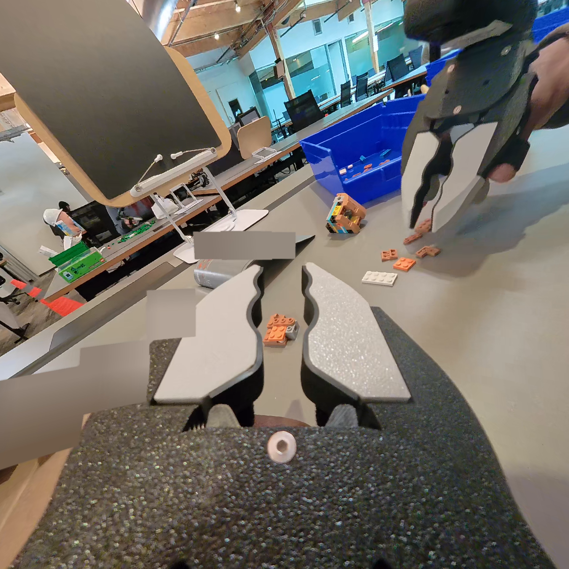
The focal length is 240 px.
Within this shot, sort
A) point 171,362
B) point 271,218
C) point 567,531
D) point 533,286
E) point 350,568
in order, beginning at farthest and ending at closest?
point 271,218
point 533,286
point 567,531
point 171,362
point 350,568

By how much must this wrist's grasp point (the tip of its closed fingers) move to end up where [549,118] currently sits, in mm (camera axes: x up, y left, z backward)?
(144, -246, -77)

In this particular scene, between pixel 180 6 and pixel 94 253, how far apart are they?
18.973 feet

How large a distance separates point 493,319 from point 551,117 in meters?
0.205

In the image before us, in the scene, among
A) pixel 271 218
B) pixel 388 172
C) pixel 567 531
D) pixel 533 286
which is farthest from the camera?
pixel 271 218

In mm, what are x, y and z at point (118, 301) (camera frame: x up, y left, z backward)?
(-35, 340, -488)

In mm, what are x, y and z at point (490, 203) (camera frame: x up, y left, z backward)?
(96, -244, -282)

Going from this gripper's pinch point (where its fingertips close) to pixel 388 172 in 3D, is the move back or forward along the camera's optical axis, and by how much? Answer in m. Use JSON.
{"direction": "forward", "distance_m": 0.231}

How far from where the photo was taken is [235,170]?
2.113 meters

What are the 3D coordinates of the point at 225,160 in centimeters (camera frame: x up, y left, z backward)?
(125.8, 60.4, -242.8)

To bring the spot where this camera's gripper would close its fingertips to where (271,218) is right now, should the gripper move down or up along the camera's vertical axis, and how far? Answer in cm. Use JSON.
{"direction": "up", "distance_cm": 14.0}

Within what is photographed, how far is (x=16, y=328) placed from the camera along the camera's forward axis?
2865 millimetres

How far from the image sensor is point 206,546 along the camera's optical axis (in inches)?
1.50

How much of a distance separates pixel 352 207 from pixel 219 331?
30.8 cm

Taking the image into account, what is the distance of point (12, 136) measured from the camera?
4.719 metres

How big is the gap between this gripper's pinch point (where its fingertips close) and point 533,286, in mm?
197

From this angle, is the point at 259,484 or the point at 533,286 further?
the point at 533,286

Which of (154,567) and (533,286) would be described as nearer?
(154,567)

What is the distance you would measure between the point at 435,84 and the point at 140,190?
51.4 centimetres

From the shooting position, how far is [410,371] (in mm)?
69

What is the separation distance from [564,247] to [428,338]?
14.4cm

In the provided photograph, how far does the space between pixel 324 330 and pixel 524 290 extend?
19.9 cm

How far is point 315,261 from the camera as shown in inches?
12.95

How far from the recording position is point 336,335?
81mm

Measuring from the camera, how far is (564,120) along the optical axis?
222 mm

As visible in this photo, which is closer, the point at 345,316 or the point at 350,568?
the point at 350,568

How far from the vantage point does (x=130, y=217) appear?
2.098 meters
